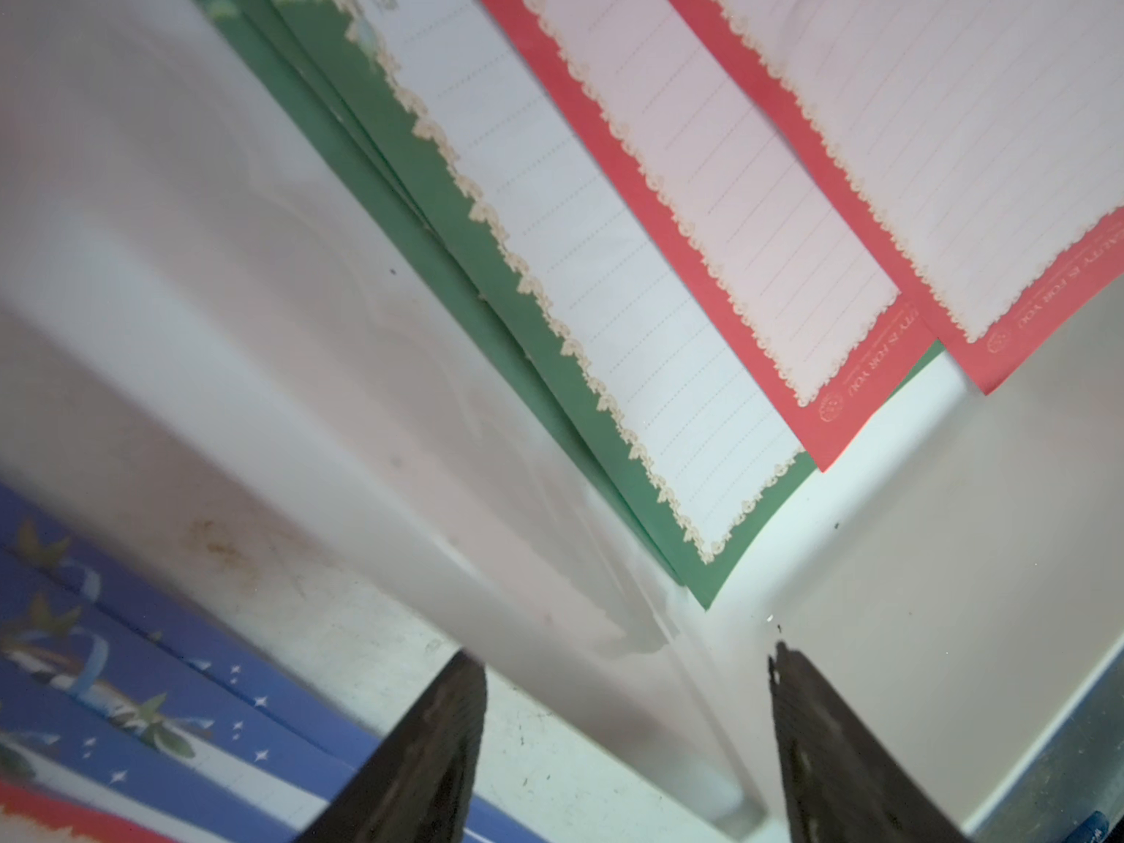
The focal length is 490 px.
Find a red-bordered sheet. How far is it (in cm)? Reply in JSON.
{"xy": [820, 326], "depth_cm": 15.2}
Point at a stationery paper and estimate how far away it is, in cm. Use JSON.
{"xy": [1024, 124], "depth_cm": 15.4}
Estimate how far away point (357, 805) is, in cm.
6.0
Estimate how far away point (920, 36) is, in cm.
13.6
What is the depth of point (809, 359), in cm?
15.4
